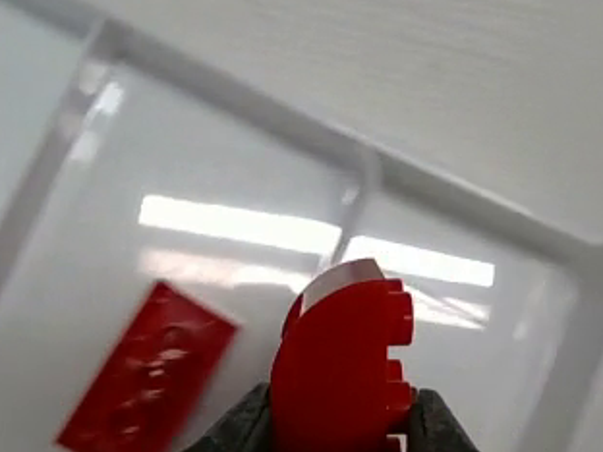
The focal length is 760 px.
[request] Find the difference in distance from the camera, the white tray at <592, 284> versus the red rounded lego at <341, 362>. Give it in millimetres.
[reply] 161mm
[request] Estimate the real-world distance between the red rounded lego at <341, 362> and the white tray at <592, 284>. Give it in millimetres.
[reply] 193mm
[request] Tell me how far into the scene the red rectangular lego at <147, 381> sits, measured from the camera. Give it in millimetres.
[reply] 249mm
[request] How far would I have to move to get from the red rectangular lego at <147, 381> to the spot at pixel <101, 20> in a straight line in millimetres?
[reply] 118mm
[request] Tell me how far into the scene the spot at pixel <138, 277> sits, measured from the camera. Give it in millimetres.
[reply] 277mm
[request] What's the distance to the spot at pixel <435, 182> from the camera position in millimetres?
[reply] 269mm
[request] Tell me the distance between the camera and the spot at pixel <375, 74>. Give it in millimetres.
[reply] 297mm
